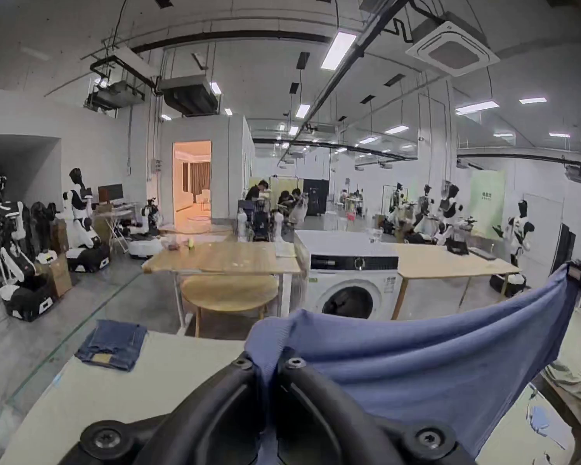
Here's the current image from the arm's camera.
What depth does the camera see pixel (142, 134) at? The z-distance from the camera to pixel (142, 134) is 4.462 metres.
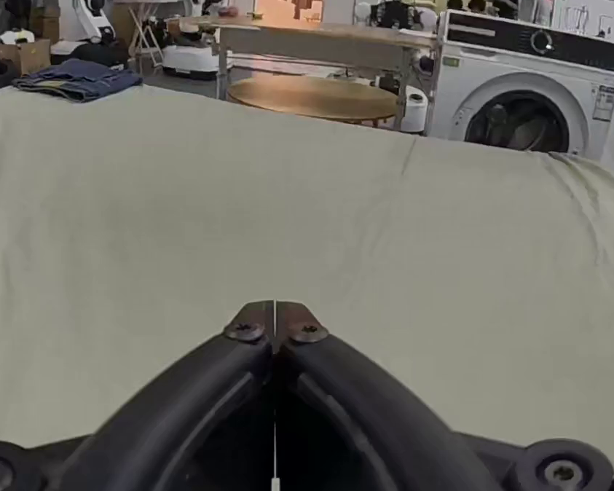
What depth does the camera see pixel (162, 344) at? The z-distance from the camera to pixel (162, 344) is 0.311 metres.
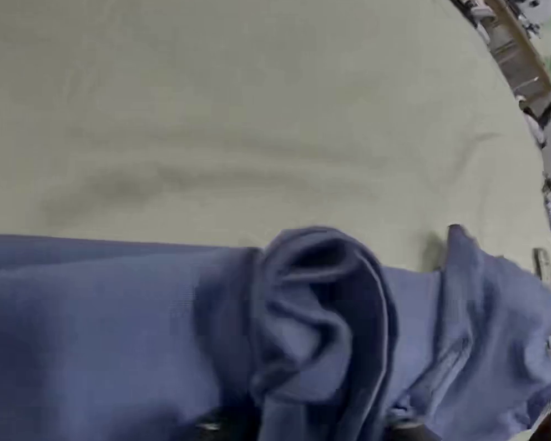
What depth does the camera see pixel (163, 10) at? The z-distance from the camera to pixel (163, 10) is 0.139 metres.
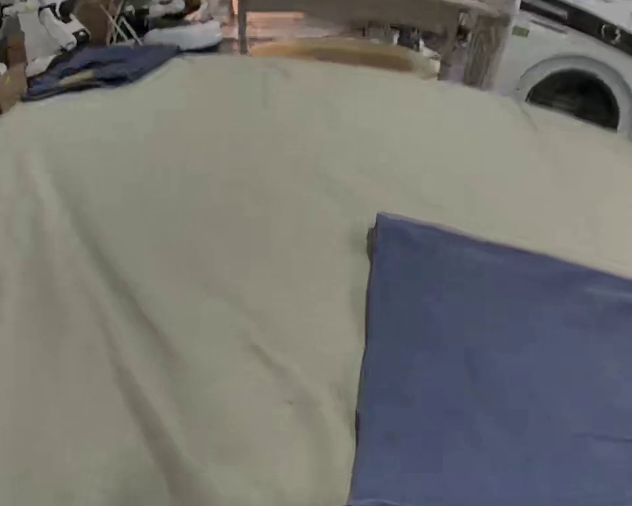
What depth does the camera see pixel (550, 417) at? The z-distance from the camera to pixel (550, 417) is 0.167 metres.
